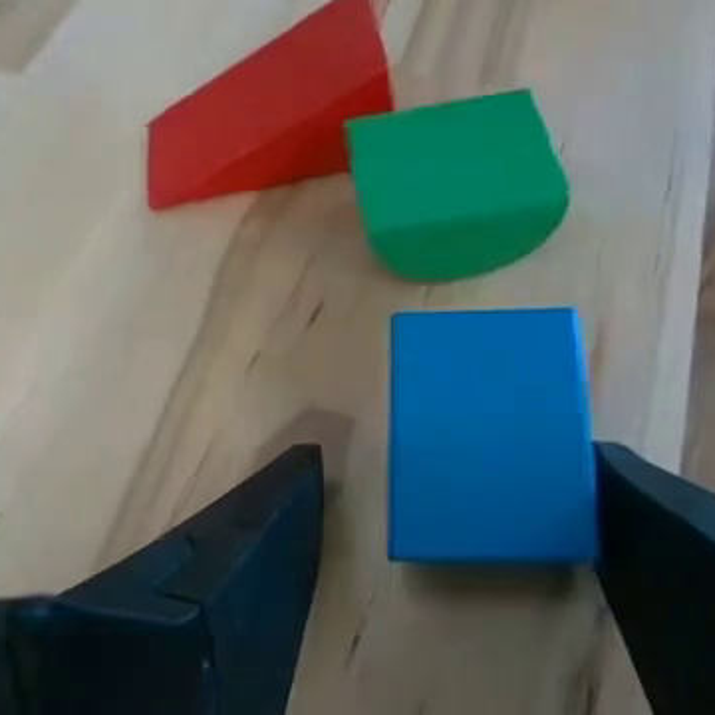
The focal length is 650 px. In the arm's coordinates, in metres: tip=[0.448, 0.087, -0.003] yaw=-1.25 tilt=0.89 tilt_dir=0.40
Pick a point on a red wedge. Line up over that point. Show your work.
Red wedge: at (273, 122)
Going straight down, the gripper lands at: (462, 469)
Gap right in the picture ~ -0.037 m
Gap up in the picture ~ 0.076 m
Picture right, in the arm's axes = (cos(yaw), sin(yaw)) = (cos(-1.25), sin(-1.25)) = (0.315, -0.949)
Picture up, in the arm's axes = (-sin(yaw), cos(yaw)) = (0.949, 0.315)
Move = gap right * picture right + gap up * picture up = -0.037 * (0.315, -0.949) + 0.076 * (0.949, 0.315) = (0.060, 0.059) m
Goal = tip + move = (0.448, 0.087) + (0.060, 0.059) = (0.508, 0.146) m
Distance to move = sqrt(0.060**2 + 0.059**2) = 0.084 m
Lined up before the move (within 0.02 m)? 0.084 >= 0.02, so no
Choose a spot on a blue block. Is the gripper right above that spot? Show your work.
Blue block: at (487, 431)
Going straight down, the gripper lands at: (462, 469)
Gap right in the picture ~ 0.004 m
Gap up in the picture ~ 0.001 m
Picture right, in the arm's axes = (cos(yaw), sin(yaw)) = (cos(-1.25), sin(-1.25)) = (0.315, -0.949)
Picture up, in the arm's axes = (-sin(yaw), cos(yaw)) = (0.949, 0.315)
Move = gap right * picture right + gap up * picture up = 0.004 * (0.315, -0.949) + 0.001 * (0.949, 0.315) = (0.002, -0.003) m
Goal = tip + move = (0.448, 0.087) + (0.002, -0.003) = (0.450, 0.084) m
Distance to move = sqrt(0.002**2 + (-0.003)**2) = 0.004 m
Lined up (within 0.02 m)? 0.004 < 0.02, so yes
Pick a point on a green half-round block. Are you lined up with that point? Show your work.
Green half-round block: at (459, 179)
Going straight down, the gripper lands at: (462, 469)
Gap right in the picture ~ 0.002 m
Gap up in the picture ~ 0.051 m
Picture right, in the arm's axes = (cos(yaw), sin(yaw)) = (cos(-1.25), sin(-1.25)) = (0.315, -0.949)
Picture up, in the arm's axes = (-sin(yaw), cos(yaw)) = (0.949, 0.315)
Move = gap right * picture right + gap up * picture up = 0.002 * (0.315, -0.949) + 0.051 * (0.949, 0.315) = (0.049, 0.014) m
Goal = tip + move = (0.448, 0.087) + (0.049, 0.014) = (0.497, 0.101) m
Distance to move = sqrt(0.049**2 + 0.014**2) = 0.051 m
Lined up (within 0.02 m)? 0.051 >= 0.02, so no
